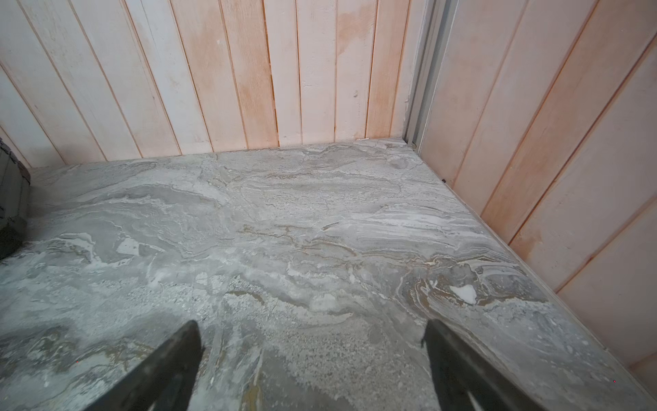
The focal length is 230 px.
Along the camera's viewing axis, the spot at pixel (191, 364) is 3.4 in out.
Seen from the camera, of the spot at pixel (89, 279) and the spot at pixel (229, 147) the further one is the spot at pixel (229, 147).
Of the spot at pixel (254, 136) and the spot at pixel (208, 223), nearest the camera position is the spot at pixel (208, 223).
The Euclidean distance from the spot at pixel (208, 223) to the spot at pixel (89, 279) measures 4.9 in.
From where the picture was taken, the spot at pixel (296, 173) is about 15.1 in away.
Along the camera's viewing axis, the spot at pixel (84, 321) is 8.0 in out.
